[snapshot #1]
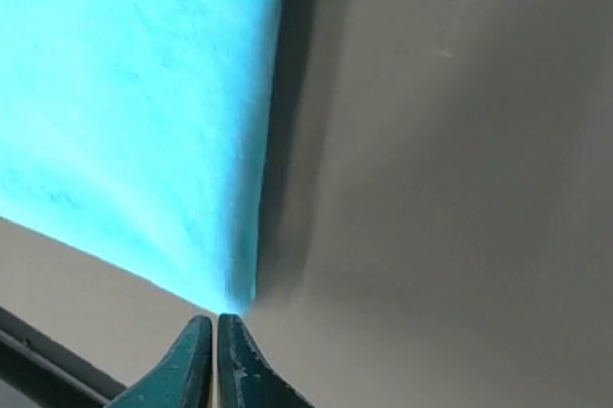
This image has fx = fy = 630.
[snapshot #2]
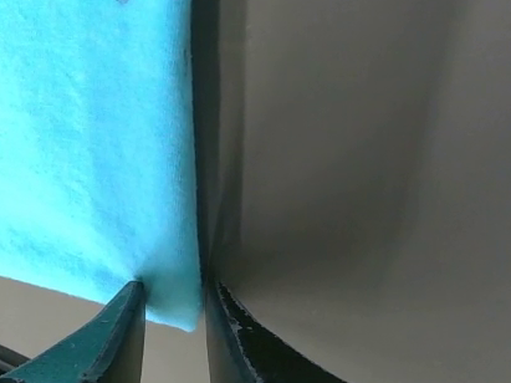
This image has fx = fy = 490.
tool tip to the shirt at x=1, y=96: 8cm
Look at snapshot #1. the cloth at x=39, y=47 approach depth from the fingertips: 6cm
